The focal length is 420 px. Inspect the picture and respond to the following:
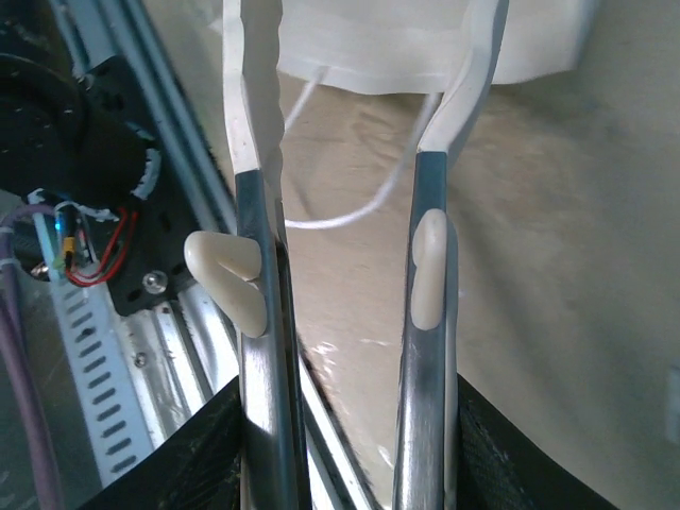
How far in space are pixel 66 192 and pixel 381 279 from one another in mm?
190

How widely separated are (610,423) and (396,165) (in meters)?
0.17

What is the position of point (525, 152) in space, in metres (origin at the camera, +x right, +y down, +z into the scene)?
(0.107, -0.058, 0.239)

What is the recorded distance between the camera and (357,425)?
0.737ft

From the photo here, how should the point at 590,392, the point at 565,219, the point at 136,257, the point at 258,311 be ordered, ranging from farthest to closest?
1. the point at 136,257
2. the point at 565,219
3. the point at 590,392
4. the point at 258,311

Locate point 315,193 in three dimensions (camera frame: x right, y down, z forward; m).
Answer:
(-0.016, -0.037, 0.263)

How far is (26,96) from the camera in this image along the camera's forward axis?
179 millimetres

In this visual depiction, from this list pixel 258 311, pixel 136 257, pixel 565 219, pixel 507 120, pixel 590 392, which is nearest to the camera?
pixel 258 311

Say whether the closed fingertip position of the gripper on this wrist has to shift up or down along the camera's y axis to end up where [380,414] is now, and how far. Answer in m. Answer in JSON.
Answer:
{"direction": "down", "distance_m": 0.055}

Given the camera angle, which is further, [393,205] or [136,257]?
[136,257]

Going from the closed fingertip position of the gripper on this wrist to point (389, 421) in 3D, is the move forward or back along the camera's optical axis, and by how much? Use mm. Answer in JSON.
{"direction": "forward", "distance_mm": 126}

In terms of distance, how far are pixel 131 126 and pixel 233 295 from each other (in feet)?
0.90

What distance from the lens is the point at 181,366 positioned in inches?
10.10

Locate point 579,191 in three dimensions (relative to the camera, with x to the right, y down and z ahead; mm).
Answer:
(131, -33, 227)

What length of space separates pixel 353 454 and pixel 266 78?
0.634 feet

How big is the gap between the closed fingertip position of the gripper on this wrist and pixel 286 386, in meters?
0.02

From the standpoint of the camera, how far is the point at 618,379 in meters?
0.20

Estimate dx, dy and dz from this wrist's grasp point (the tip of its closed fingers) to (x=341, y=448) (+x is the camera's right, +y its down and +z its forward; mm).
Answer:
(-1, 73, 128)

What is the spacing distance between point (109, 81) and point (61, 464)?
273 mm

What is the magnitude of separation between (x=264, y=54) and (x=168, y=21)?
0.28 m

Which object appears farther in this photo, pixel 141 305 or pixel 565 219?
pixel 141 305

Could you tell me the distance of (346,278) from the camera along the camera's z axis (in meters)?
0.24

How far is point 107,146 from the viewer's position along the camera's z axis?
0.24m

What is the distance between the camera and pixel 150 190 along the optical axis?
0.28 metres

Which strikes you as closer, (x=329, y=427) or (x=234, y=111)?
(x=234, y=111)

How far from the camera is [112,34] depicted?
0.34 metres

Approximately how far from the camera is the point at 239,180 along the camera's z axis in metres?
0.09
